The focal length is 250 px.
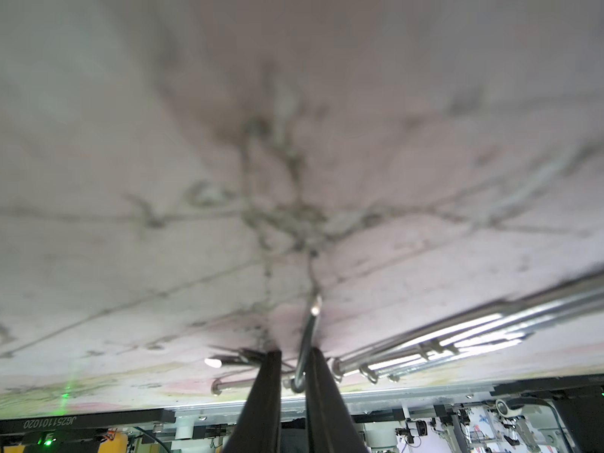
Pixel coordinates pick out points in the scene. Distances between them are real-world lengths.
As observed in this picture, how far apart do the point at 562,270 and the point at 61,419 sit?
0.38 meters

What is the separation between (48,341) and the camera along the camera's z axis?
0.208ft

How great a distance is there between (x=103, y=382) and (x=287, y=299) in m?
0.12

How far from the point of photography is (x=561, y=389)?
32.2cm

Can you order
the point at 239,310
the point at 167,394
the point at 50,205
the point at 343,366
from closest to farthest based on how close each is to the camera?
the point at 50,205 → the point at 239,310 → the point at 343,366 → the point at 167,394

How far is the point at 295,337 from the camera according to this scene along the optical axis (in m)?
0.08

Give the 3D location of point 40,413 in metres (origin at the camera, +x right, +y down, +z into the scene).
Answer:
(-0.228, 0.153, 0.216)

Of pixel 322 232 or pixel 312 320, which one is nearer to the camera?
pixel 322 232

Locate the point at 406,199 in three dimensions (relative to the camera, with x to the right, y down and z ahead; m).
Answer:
(0.012, -0.003, 0.031)

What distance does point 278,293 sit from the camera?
0.05 m

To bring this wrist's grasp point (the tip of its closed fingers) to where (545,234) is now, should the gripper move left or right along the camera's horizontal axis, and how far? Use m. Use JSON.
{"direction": "right", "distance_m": 0.042}

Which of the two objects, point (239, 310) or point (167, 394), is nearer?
point (239, 310)

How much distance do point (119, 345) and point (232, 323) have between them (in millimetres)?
37

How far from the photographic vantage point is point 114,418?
0.25 metres

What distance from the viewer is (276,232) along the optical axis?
0.04 metres

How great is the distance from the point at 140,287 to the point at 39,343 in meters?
0.05

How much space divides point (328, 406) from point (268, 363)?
0.03 meters

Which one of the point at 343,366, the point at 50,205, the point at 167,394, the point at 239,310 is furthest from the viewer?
the point at 167,394

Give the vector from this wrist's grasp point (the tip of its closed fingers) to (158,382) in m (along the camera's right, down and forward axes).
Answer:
(-0.071, 0.028, 0.035)

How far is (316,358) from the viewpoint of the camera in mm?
87

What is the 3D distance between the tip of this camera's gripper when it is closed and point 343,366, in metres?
0.03

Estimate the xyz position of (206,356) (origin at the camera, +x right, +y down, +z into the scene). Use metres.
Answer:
(-0.034, 0.044, 0.091)

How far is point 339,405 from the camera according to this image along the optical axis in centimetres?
6.9

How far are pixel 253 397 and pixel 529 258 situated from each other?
2.84 inches

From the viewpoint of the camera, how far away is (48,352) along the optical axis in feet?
0.23

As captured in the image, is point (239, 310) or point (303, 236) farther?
point (239, 310)

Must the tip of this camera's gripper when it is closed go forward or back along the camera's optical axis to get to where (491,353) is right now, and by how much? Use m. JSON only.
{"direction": "forward", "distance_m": 0.038}
